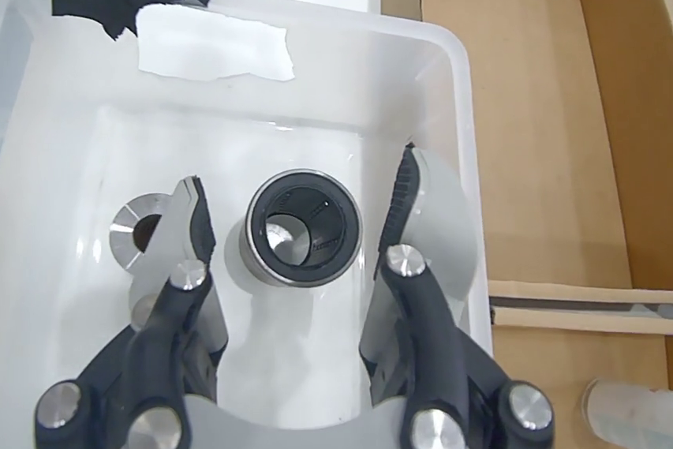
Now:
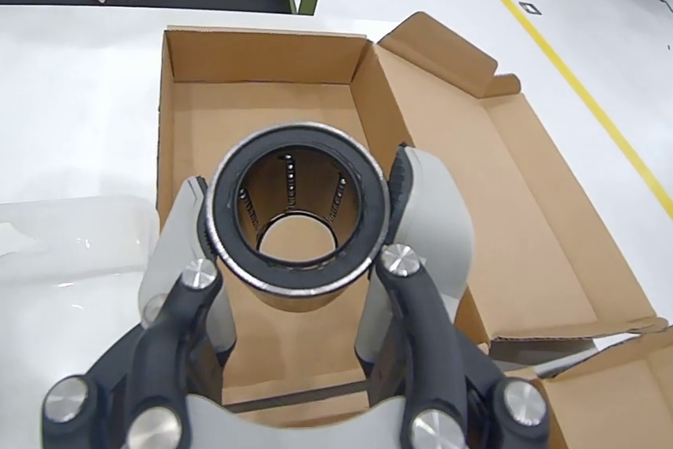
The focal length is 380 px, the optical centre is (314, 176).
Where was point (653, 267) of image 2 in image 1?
out of view
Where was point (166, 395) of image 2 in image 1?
on the gripper
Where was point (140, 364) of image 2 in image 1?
on the gripper
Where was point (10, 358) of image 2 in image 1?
[217, 195]
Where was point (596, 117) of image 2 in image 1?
out of view
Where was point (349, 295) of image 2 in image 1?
[561, 209]
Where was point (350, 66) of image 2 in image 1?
out of view
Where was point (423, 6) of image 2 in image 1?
out of view
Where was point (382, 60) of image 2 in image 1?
out of view
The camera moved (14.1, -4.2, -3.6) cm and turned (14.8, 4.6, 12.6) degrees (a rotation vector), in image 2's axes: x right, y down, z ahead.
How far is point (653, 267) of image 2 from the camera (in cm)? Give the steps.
Same point in image 1: out of view, so can't triangulate
Estimated depth ≈ 123.0 cm
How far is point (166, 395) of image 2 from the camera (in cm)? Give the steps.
Same point in image 1: it moves with the camera, so can't triangulate
Estimated depth ≈ 6.3 cm
